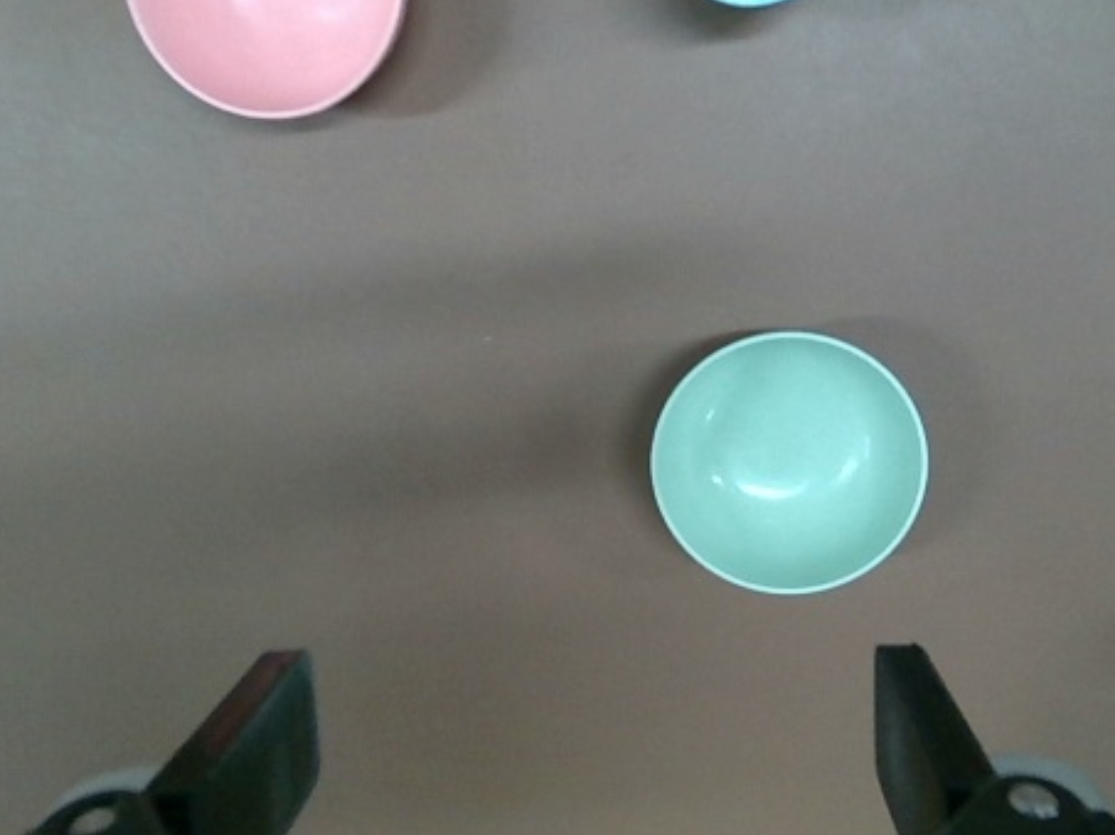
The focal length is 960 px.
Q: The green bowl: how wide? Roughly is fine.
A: Around 0.14 m.
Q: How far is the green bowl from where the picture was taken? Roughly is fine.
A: Around 0.52 m.
